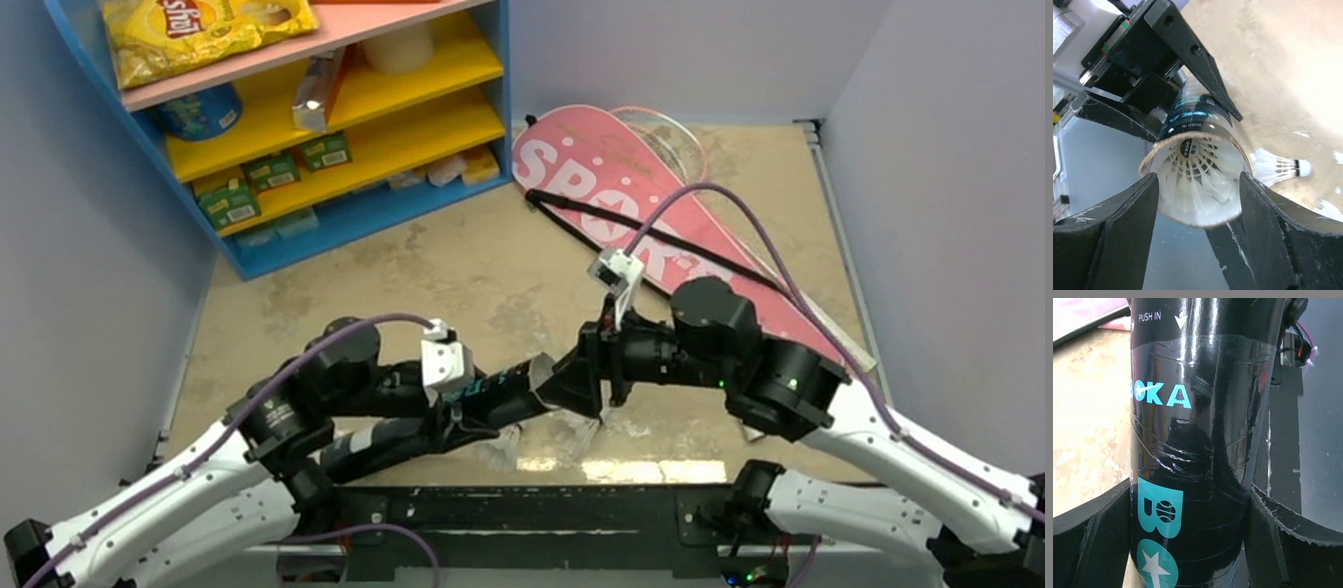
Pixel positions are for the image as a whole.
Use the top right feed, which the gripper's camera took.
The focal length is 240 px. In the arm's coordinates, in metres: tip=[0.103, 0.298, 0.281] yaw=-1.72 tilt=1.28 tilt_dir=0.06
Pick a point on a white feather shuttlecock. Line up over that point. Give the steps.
White feather shuttlecock: pixel (1198, 182)
Where the gripper would land: (1215, 182)
Gap right in the picture ≈ -0.012 m
Gap up in the picture ≈ 0.001 m
Picture right, in the arm's axes = (cos(yaw), sin(yaw)) = (cos(-1.72), sin(-1.72)) = (-0.149, -0.989)
Picture up, in the arm's axes = (-sin(yaw), cos(yaw)) = (0.989, -0.149)
Move = gap right × picture right + gap up × picture up = -0.012 × (-0.149, -0.989) + 0.001 × (0.989, -0.149) = (0.003, 0.012) m
Goal = tip + move = (0.103, 0.298) + (0.003, 0.012) = (0.106, 0.310) m
Length of the move = √(0.003² + 0.012²) = 0.012 m
Lined up before the move (within 0.02 m)? 0.012 < 0.02, so yes
